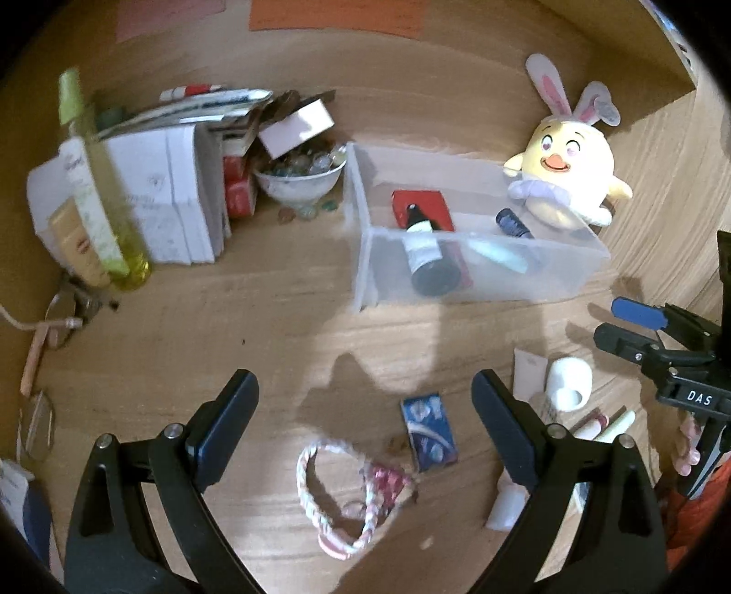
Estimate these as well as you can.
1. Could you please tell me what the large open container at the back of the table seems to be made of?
Translucent plastic
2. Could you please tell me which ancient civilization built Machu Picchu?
Machu Picchu was built by the Inca civilization in the fifteenth century.
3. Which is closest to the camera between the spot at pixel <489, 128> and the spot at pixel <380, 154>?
The spot at pixel <380, 154>
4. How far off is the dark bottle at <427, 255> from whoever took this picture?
Roughly 18.5 centimeters
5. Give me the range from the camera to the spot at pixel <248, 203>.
Roughly 25.9 centimeters
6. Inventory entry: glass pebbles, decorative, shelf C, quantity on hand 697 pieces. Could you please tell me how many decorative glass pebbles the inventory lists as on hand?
The inventory lists 697 pieces on hand.
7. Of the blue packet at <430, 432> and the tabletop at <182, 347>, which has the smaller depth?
The blue packet
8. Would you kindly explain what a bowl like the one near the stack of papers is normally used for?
A bowl is normally used for holding or serving food, though it can also hold small items.
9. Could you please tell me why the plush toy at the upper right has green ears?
Actually, the plush toy's ears are pink and white rather than green.
